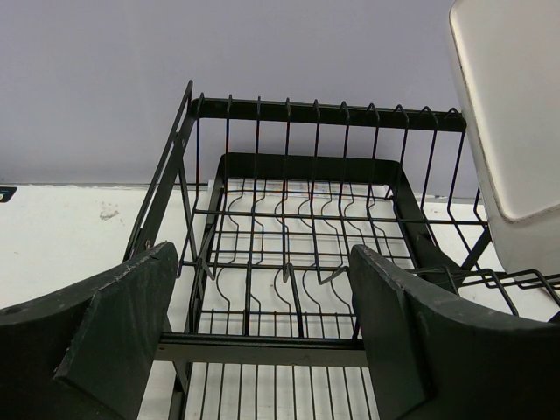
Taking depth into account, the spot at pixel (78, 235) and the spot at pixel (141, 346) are 41.6 centimeters apart.
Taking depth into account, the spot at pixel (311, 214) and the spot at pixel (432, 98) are 24.8 centimeters apart.
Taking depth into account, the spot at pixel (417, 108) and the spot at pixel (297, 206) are 22.7 centimeters apart.
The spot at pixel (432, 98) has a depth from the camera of 48.8 centimeters.
